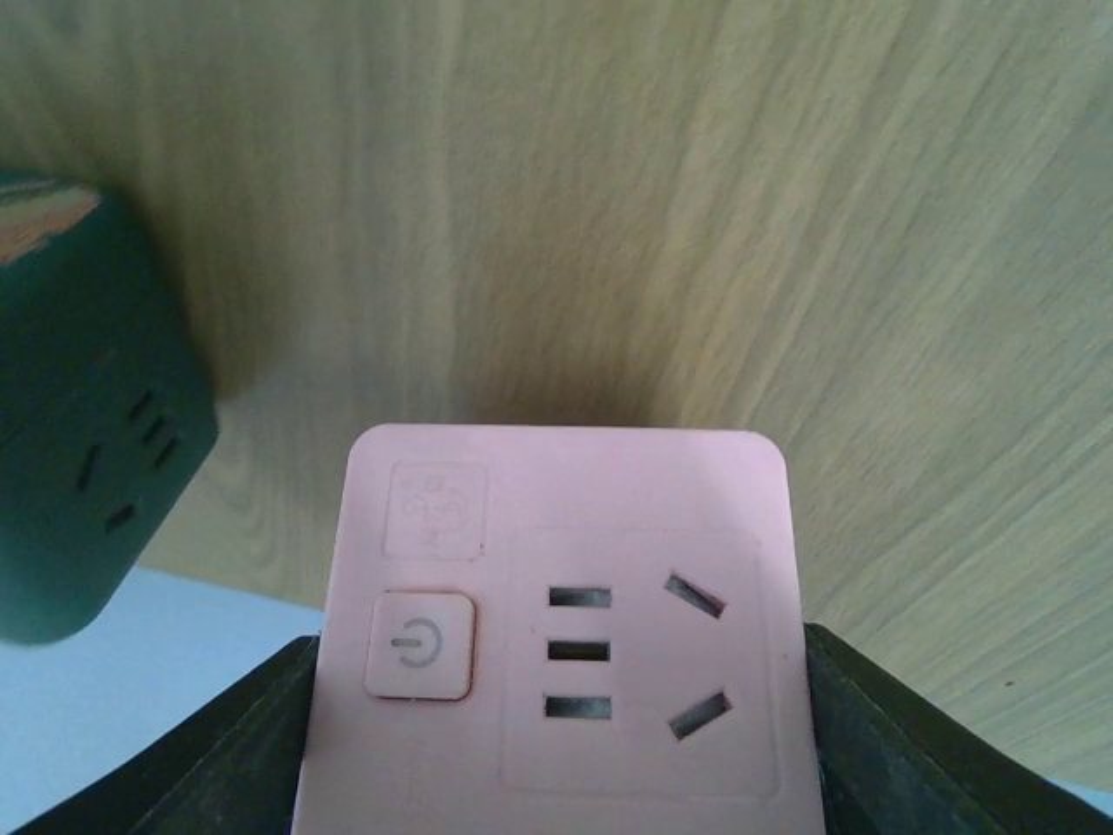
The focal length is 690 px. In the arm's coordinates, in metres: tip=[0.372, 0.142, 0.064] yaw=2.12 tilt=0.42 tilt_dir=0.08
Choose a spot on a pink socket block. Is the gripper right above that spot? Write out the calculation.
Pink socket block: at (566, 627)
Where the gripper would land: (610, 411)
Offset right in the picture ≈ 0.002 m
Offset up in the picture ≈ 0.018 m, ignoring height (the point only appears below the landing spot because of the viewpoint)
Picture right, in the arm's axes = (cos(yaw), sin(yaw)) = (cos(2.12), sin(2.12)) = (-0.522, 0.853)
Picture up, in the arm's axes = (-sin(yaw), cos(yaw)) = (-0.853, -0.522)
Move = offset right · picture right + offset up · picture up = 0.002 · (-0.522, 0.853) + 0.018 · (-0.853, -0.522) = (-0.016, -0.008) m
Goal = tip + move = (0.372, 0.142) + (-0.016, -0.008) = (0.356, 0.134) m
Distance to move = √((-0.016)² + (-0.008)²) = 0.018 m
Lined up (within 0.02 m)? 0.018 < 0.02, so yes
